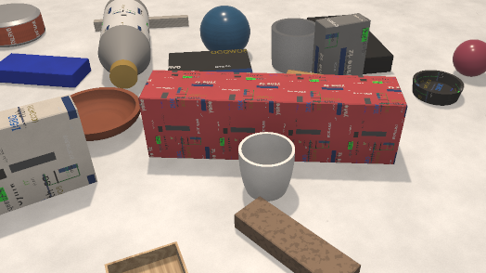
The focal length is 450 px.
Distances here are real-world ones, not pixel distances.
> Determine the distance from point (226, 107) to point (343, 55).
about 17.2 cm
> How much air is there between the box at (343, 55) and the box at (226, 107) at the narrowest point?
about 6.1 cm
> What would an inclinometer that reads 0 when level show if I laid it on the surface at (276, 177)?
about 87 degrees
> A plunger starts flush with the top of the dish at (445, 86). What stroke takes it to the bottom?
about 1.3 cm
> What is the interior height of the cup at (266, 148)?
about 4.1 cm
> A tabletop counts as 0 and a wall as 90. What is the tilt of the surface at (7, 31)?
about 88 degrees
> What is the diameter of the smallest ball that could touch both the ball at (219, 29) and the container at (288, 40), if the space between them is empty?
about 3.2 cm
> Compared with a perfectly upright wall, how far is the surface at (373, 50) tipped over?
about 90 degrees
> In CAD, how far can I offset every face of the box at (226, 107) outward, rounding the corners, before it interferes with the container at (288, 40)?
about 12.2 cm
